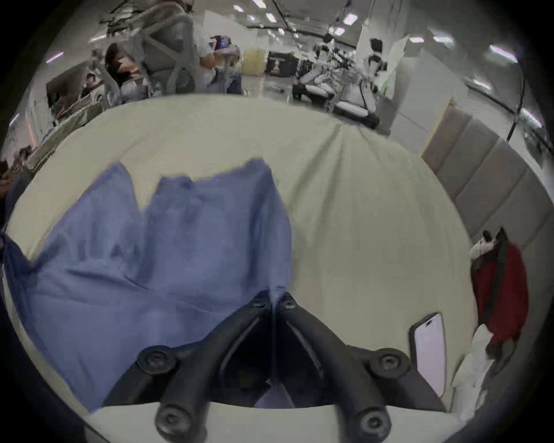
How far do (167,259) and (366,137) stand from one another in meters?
0.64

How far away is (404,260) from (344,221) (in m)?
0.11

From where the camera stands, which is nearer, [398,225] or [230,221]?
[230,221]

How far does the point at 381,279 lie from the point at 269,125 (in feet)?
1.27

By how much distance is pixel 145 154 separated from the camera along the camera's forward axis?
0.23 m

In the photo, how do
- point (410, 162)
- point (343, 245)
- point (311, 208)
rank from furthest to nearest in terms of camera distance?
point (410, 162) > point (311, 208) > point (343, 245)

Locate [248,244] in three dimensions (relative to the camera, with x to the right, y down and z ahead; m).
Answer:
(-0.025, 0.020, 0.142)

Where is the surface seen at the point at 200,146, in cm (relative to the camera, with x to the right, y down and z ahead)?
(-14.0, -13.8, 26.2)

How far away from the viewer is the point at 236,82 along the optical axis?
1008 mm

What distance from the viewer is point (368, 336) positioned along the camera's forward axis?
12.6cm

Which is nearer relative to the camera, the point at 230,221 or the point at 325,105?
the point at 230,221

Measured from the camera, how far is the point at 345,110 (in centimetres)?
182.0

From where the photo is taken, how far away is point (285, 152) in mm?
288

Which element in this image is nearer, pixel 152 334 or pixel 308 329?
pixel 308 329

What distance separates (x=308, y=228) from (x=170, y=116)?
1.640ft

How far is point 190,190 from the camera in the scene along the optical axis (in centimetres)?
17.4

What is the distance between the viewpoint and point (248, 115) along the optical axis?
0.39 meters

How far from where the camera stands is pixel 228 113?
386 millimetres

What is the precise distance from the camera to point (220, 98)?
50.4 centimetres

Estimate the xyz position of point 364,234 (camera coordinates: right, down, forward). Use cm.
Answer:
(12.0, 1.7, 20.4)

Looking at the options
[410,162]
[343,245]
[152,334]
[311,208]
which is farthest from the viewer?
[410,162]

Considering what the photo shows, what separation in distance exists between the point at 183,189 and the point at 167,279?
10.8cm

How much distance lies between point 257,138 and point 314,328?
1.083 feet
